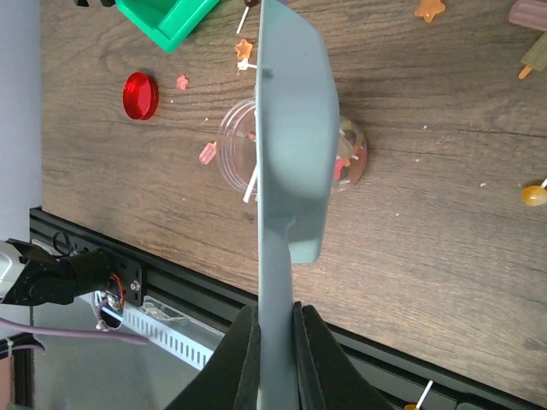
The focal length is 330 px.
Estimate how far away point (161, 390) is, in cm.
49.9
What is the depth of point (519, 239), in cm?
24.4
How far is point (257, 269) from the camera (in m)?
0.383
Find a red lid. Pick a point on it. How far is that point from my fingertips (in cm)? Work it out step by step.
Where the fingertips would meet: at (277, 325), depth: about 9.5 cm
Red lid: at (141, 94), depth: about 47.1 cm
Forward = object depth - fingertip depth = 47.1 - 9.5 = 37.6 cm
Right of the fingertips: about -18.7 cm
Down from the fingertips: about -19.1 cm
Total distance = sqrt(forward^2 + right^2 + down^2) = sqrt(37.6^2 + (-18.7)^2 + (-19.1)^2) = 46.1 cm
